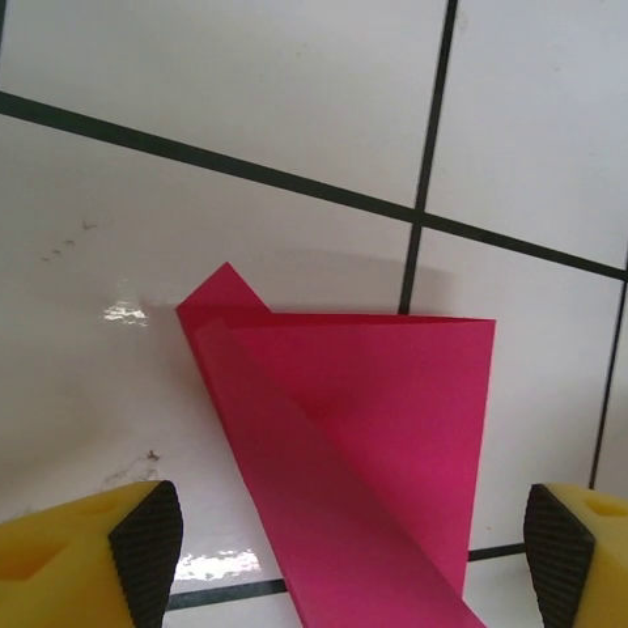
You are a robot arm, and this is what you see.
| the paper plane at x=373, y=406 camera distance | 13 centimetres |
